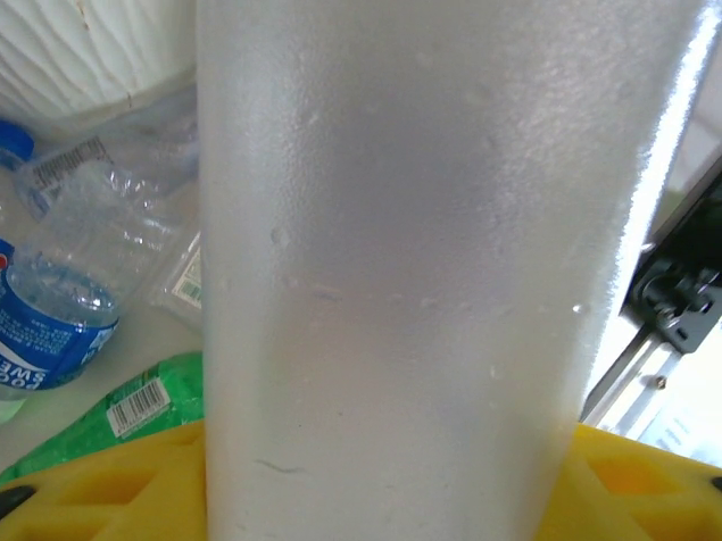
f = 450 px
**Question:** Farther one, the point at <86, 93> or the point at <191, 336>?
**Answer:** the point at <191, 336>

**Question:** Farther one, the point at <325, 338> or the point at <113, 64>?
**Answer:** the point at <113, 64>

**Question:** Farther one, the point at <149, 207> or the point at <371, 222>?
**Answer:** the point at <149, 207>

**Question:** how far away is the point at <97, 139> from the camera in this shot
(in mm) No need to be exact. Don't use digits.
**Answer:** two hundred sixty-nine millimetres

